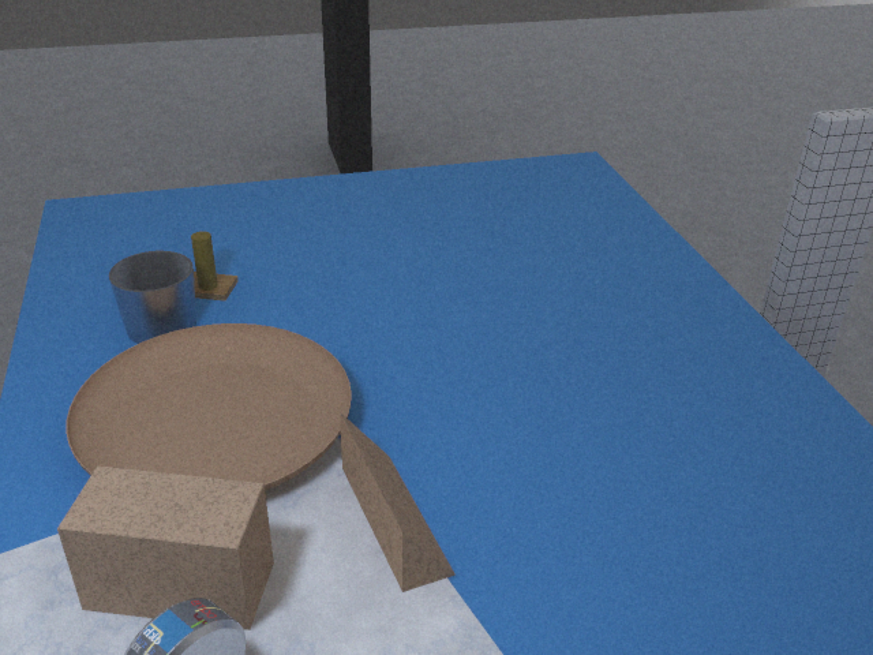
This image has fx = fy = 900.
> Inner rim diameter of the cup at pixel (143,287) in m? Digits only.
0.080
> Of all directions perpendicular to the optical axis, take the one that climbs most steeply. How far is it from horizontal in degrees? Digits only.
56
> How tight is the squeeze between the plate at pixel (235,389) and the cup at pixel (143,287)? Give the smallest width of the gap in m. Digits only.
0.021
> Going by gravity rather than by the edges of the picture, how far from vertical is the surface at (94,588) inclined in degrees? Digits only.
0
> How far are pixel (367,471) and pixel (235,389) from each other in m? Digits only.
0.236
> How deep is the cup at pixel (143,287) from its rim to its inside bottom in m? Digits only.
0.065
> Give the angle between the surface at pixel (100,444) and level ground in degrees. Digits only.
21
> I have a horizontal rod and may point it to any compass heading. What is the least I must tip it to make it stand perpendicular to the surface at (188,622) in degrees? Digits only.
79
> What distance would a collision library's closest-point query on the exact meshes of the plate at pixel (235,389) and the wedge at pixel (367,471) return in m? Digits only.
0.010
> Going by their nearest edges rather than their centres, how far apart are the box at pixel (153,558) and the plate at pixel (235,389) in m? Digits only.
0.029
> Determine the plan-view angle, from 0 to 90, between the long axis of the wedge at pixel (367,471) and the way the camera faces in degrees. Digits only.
24
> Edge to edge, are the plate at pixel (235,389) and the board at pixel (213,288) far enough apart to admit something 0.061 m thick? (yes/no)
Yes.
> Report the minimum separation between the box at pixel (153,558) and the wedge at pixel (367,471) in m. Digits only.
0.085
